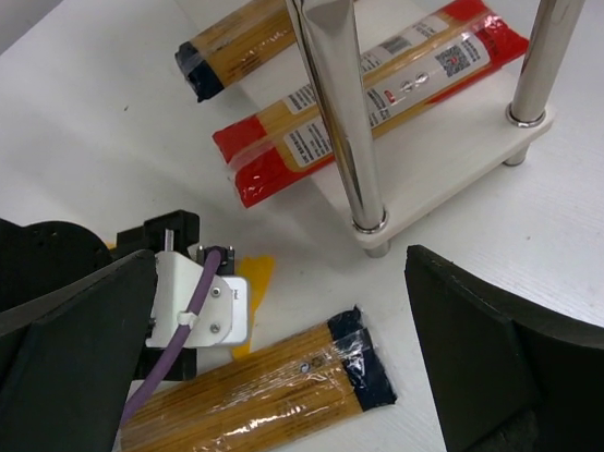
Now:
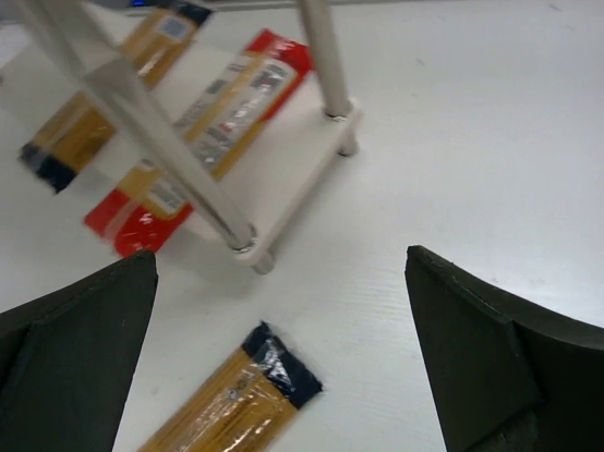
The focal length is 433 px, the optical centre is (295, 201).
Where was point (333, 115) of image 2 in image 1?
[517, 119]
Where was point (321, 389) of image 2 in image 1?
[394, 402]
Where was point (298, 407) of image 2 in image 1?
[364, 409]
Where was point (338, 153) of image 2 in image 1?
[503, 162]
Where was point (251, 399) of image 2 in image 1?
[321, 381]
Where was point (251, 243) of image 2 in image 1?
[377, 227]
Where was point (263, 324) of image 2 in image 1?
[356, 309]
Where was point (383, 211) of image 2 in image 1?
[528, 243]
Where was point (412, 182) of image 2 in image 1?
[576, 223]
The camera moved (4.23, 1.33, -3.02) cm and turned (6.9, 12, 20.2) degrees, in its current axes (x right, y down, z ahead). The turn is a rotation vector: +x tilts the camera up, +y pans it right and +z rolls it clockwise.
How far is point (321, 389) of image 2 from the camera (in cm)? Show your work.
Same point in image 1: (394, 402)
Lens distortion: small
With the camera's turn undone = (394, 402) rotated by (-6.9, -12, -20.2) degrees = (379, 425)
Disparity in x = 379 − 321 = 58 px
Pixels from centre = 379 − 295 = 84 px
Depth = (focal length × move right − pixels from centre × move ahead) ÷ disparity = (433 × 4.23 − 84 × (-3.02)) ÷ 58 = (1831.59 − (-253.68)) ÷ 58 = 2085.27 ÷ 58 = 36.0 cm
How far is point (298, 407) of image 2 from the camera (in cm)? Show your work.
Same point in image 1: (364, 409)
Lens distortion: small
With the camera's turn undone = (364, 409) rotated by (-6.9, -12, -20.2) degrees = (355, 446)
Disparity in x = 355 − 298 = 57 px
Pixels from centre = 355 − 295 = 60 px
Depth = (focal length × move right − pixels from centre × move ahead) ÷ disparity = (433 × 4.23 − 60 × (-3.02)) ÷ 57 = (1831.59 − (-181.2)) ÷ 57 = 2012.79 ÷ 57 = 35.3 cm
